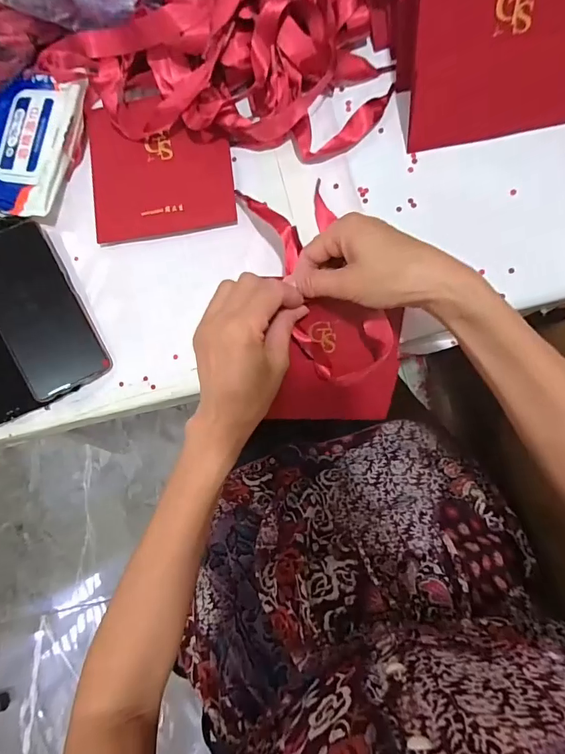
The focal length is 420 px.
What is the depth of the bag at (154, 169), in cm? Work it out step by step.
Edges: (91, 175), (233, 175)
True size ≈ 13.9 cm
Apparent size = 233 - 91 = 142 px
Distance from the camera = focal length · true size / apparent size = 420 · 13.9 / 142 = 41.1 cm
